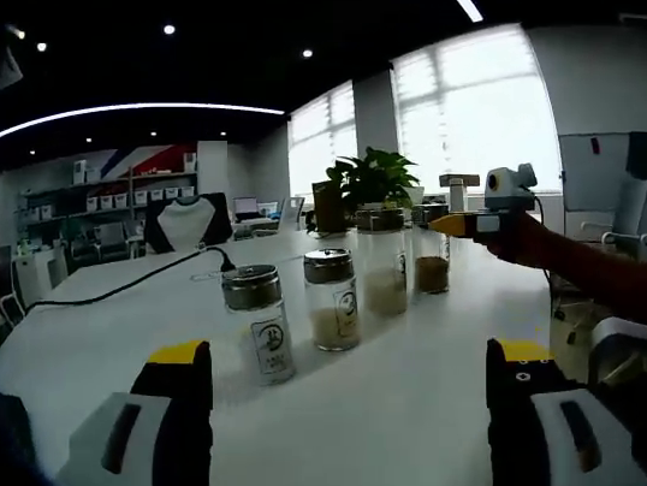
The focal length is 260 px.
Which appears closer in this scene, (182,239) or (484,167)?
(182,239)

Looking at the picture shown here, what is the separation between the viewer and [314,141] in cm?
377.4

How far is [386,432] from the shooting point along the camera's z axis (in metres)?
0.114

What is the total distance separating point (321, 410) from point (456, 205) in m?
1.102

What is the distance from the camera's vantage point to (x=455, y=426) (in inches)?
4.11

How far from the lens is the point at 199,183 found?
452.1cm

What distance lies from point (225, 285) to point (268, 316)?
3.7 cm

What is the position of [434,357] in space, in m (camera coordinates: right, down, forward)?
(0.091, 0.098, 0.182)

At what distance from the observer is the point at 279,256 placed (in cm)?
71.1

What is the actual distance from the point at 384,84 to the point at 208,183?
3752mm

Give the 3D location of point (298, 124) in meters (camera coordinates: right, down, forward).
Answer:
(-0.466, -2.042, 4.049)

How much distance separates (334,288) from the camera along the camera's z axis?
0.684ft

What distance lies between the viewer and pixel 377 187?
3.221 ft

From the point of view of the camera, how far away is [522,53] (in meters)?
1.253

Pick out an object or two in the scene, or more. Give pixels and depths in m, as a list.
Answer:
- white table (439,368): 0.166 m

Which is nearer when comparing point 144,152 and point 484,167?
point 484,167

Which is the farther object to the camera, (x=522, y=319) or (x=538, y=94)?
(x=538, y=94)

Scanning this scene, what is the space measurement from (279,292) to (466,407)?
0.151m
